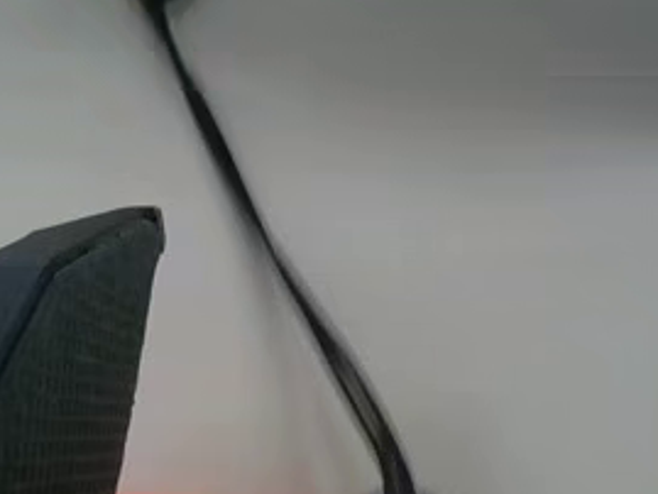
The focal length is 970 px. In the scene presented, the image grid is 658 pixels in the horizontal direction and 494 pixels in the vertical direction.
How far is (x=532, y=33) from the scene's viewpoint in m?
0.25

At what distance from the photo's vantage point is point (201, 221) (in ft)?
0.66

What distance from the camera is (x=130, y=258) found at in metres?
0.09

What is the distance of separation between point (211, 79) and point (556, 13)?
9.8cm

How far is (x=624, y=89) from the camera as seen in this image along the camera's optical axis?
0.24 metres

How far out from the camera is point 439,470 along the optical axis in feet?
0.55

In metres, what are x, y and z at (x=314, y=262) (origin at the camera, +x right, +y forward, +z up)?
(-0.003, 0.196, -0.003)

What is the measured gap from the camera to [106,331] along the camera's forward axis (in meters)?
0.09

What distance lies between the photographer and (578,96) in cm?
23.6

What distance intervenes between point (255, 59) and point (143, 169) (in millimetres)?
44

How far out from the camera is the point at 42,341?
73 millimetres

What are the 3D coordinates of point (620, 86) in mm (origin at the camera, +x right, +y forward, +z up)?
(74, 241, 41)

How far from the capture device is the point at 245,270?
0.634ft

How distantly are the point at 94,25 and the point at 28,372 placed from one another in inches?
7.22

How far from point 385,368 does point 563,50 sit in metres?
0.11

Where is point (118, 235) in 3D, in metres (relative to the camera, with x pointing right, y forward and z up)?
(-0.019, 0.091, 0.001)
